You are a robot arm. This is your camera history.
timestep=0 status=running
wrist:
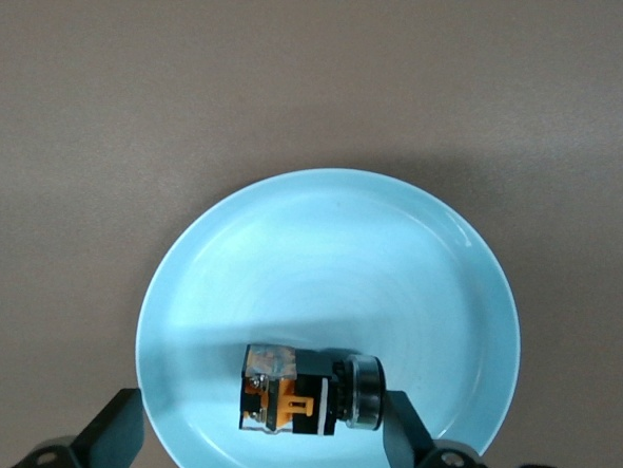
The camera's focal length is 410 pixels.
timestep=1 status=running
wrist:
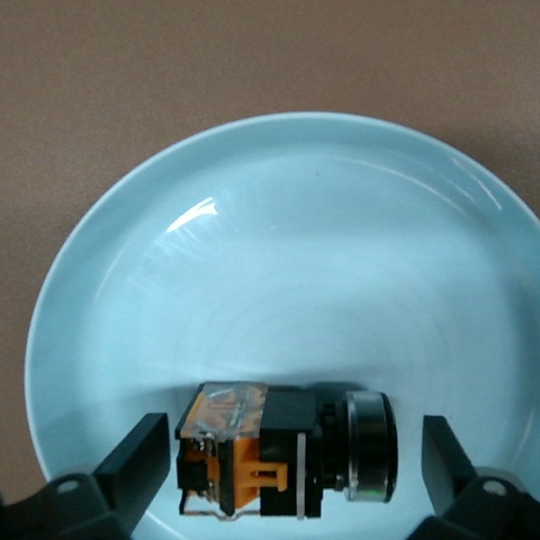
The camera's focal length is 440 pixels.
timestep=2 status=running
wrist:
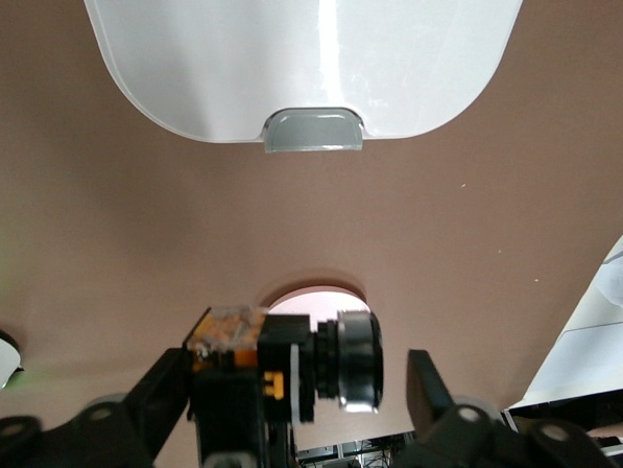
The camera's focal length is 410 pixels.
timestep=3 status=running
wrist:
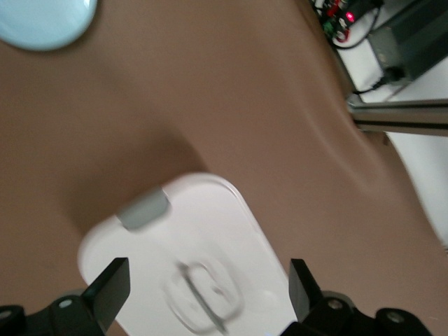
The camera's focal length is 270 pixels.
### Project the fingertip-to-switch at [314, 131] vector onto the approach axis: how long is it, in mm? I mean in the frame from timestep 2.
104 mm.

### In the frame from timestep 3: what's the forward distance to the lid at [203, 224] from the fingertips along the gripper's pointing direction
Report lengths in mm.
205 mm.

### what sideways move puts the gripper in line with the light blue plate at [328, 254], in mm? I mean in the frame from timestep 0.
Right: 30 mm.

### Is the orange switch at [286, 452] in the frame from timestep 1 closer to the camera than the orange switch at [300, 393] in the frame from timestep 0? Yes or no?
Yes.

